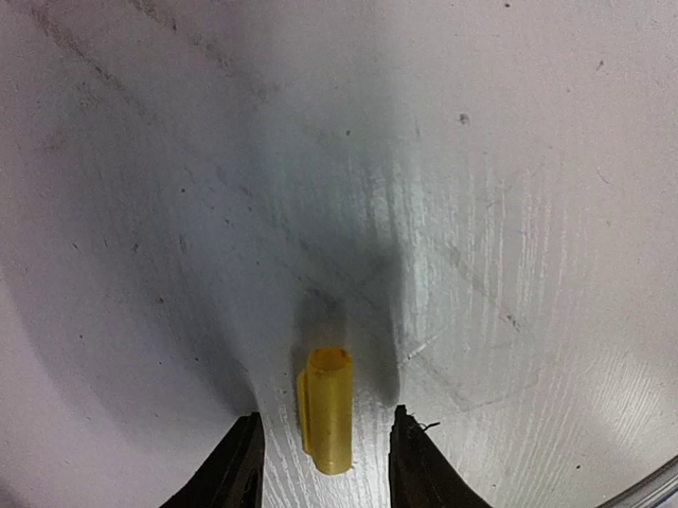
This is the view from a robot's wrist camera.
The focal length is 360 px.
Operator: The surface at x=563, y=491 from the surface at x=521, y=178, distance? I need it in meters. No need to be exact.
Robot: 0.20 meters.
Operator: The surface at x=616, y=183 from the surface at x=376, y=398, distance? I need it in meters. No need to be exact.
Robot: 0.09 meters.
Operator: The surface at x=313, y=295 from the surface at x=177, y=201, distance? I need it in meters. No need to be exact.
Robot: 0.04 meters.
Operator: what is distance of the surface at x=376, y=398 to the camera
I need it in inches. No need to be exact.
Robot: 4 inches.
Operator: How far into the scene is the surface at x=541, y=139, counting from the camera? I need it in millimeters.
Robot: 74 millimeters.
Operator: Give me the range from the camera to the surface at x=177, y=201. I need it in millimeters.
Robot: 73 millimeters.
